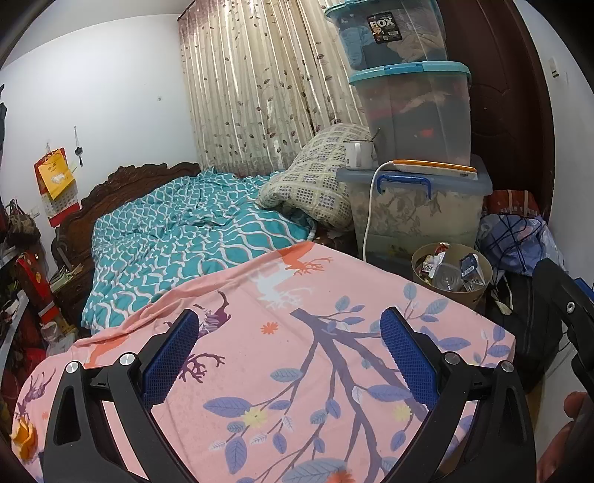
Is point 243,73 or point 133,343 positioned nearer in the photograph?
point 133,343

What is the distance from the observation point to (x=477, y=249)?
2.056 ft

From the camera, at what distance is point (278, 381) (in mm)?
287

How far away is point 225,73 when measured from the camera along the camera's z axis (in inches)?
59.14

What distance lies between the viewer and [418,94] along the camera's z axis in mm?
424

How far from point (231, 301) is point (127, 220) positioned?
164.3 cm

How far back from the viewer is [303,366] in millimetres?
304

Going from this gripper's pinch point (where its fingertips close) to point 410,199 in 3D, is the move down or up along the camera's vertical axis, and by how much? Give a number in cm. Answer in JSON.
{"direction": "up", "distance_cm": 16.8}

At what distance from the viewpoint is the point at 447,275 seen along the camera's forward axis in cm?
38.1

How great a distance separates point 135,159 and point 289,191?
1.979 metres

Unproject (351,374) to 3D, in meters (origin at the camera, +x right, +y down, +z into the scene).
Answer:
(0.083, 0.172, 0.272)

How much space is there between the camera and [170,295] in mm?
533

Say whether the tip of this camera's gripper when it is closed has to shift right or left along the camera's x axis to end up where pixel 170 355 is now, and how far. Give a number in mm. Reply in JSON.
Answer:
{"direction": "left", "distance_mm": 50}

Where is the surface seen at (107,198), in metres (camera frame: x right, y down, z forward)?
(-1.734, -0.481, 1.599)

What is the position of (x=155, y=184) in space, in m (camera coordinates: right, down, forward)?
(-1.364, -0.651, 1.941)

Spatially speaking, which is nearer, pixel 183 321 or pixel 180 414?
pixel 183 321

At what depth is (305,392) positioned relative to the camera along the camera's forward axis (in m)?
0.261

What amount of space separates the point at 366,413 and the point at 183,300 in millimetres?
487

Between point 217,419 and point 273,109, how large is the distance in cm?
174.1

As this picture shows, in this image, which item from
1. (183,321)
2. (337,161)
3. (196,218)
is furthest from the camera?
(196,218)

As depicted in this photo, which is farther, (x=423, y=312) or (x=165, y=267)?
(x=165, y=267)

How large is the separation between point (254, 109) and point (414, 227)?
153.2 cm

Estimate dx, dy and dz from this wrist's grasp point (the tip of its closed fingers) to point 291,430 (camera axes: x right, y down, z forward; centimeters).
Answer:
(0.1, 18.5, 8.2)

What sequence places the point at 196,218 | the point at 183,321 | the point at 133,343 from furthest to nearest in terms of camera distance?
1. the point at 196,218
2. the point at 133,343
3. the point at 183,321

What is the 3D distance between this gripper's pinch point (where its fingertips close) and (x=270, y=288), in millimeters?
402

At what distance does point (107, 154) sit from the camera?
1.516 meters

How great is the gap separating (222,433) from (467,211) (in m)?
0.674
